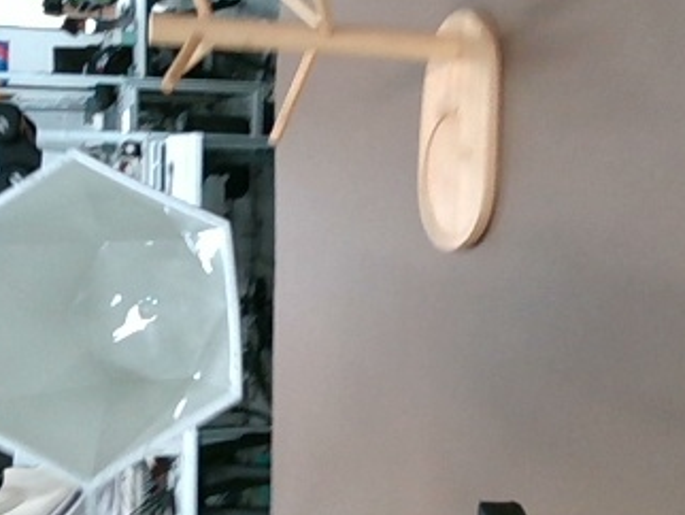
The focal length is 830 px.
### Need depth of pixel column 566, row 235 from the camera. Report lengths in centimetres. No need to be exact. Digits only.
63

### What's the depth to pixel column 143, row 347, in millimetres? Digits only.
219

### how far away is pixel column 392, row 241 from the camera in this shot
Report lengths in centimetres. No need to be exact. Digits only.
96

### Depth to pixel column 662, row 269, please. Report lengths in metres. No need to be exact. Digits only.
0.53

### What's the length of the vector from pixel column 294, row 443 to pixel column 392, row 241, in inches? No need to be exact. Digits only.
22

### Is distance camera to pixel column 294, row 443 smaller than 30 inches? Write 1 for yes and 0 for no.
0

